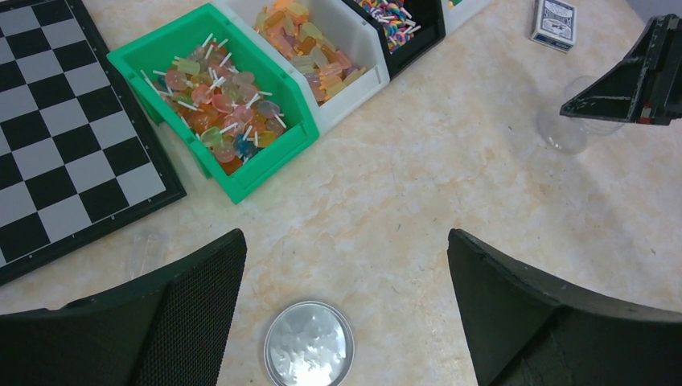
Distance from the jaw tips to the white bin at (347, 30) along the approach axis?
Along the tool axis, the white bin at (347, 30) sits beyond the tool tip by 13.2 in.
